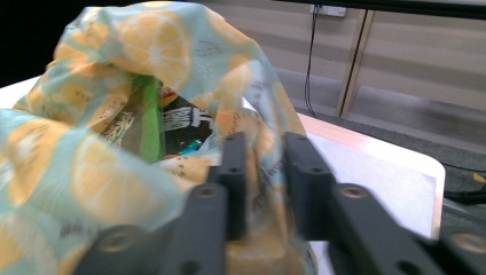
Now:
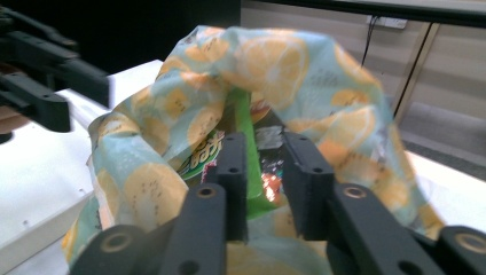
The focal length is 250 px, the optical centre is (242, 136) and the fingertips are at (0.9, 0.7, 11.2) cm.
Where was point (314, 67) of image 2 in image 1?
[195, 39]
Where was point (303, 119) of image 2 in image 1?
[205, 94]
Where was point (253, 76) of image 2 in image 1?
[140, 59]
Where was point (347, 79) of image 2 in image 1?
[228, 44]
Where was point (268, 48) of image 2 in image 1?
[141, 28]
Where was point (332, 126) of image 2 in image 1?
[220, 91]
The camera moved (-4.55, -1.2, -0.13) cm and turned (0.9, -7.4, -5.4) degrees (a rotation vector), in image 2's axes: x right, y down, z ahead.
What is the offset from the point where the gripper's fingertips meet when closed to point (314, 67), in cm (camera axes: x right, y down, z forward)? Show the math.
Match in image 1: (195, 39)
Lens distortion: small
Without the rotation = (195, 39) rotated by (-0.9, 7.4, 5.4) degrees = (237, 42)
Parallax in x = 237 - 314 = -77 px
Pixels from centre = 237 - 242 = -5 px
Depth = (focal length * move right - pixels from centre * move ahead) / parallax = (250 * (-4.55) - (-5) * (-0.13)) / (-77) = (-1137.5 - 0.65) / (-77) = -1138.15 / (-77) = 14.8 cm
Right of the camera = (x - centre x) * depth / focal length = (314 - 242) * 14.8 / 250 = 4.3 cm
Down from the camera = (y - centre y) * depth / focal length = (67 - 136) * 14.8 / 250 = -4.1 cm
Offset = (right, down, depth) - fingertips = (4.3, -4.1, 14.8) - (0.9, 0.7, 11.2) = (3.4, -4.8, 3.6) cm
Between the fingers? no
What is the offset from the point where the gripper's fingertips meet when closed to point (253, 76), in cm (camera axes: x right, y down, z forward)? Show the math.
Match in image 1: (140, 59)
Lens distortion: small
Without the rotation = (140, 59) rotated by (-0.9, 7.4, 5.4) degrees = (183, 59)
Parallax in x = 183 - 253 = -70 px
Pixels from centre = 183 - 242 = -59 px
Depth = (focal length * move right - pixels from centre * move ahead) / parallax = (250 * (-4.55) - (-59) * (-0.13)) / (-70) = (-1137.5 - 7.67) / (-70) = -1145.17 / (-70) = 16.4 cm
Right of the camera = (x - centre x) * depth / focal length = (253 - 242) * 16.4 / 250 = 0.7 cm
Down from the camera = (y - centre y) * depth / focal length = (76 - 136) * 16.4 / 250 = -3.9 cm
Offset = (right, down, depth) - fingertips = (0.7, -3.9, 16.4) - (0.9, 0.7, 11.2) = (-0.2, -4.6, 5.2) cm
Between the fingers? no
